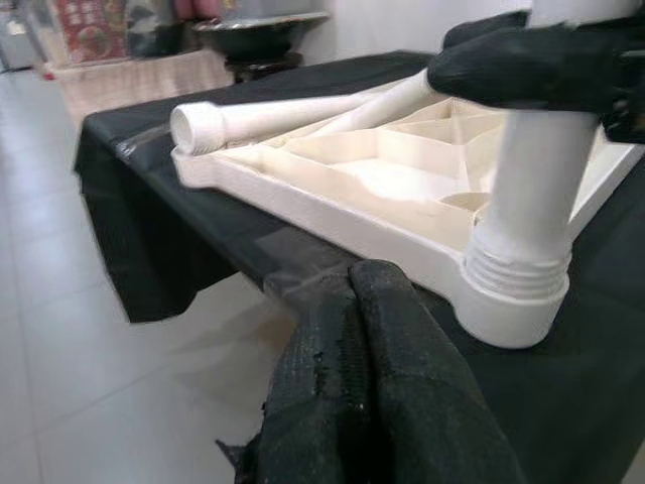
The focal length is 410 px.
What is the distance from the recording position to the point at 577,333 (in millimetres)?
242

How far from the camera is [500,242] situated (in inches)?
7.88

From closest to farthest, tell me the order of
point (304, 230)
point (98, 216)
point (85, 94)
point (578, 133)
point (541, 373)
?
point (578, 133) < point (541, 373) < point (304, 230) < point (98, 216) < point (85, 94)

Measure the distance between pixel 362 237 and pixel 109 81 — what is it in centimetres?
113.2

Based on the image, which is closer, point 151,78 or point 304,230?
point 304,230

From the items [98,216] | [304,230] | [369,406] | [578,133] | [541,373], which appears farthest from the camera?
[98,216]

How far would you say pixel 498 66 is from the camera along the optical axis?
147 mm

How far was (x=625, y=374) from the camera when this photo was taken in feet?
0.715

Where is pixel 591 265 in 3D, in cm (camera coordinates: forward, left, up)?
(30.1, -19.8, -1.7)

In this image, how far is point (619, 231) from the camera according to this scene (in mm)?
337

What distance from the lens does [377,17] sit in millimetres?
1017

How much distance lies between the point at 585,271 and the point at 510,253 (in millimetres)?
140

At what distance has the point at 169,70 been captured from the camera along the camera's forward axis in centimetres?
120.3

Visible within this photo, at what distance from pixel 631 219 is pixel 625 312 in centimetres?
13.4

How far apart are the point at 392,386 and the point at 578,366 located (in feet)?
0.690

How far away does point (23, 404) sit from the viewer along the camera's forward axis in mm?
932

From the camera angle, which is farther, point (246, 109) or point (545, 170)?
point (246, 109)

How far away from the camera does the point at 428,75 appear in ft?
0.558

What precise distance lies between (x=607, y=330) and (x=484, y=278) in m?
0.101

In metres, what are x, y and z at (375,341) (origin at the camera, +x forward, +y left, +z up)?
(0.067, -0.008, -0.016)

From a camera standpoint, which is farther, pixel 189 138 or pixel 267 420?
pixel 189 138

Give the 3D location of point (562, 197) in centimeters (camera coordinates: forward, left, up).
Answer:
(18.0, -10.6, 2.1)

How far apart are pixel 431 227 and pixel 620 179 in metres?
0.237
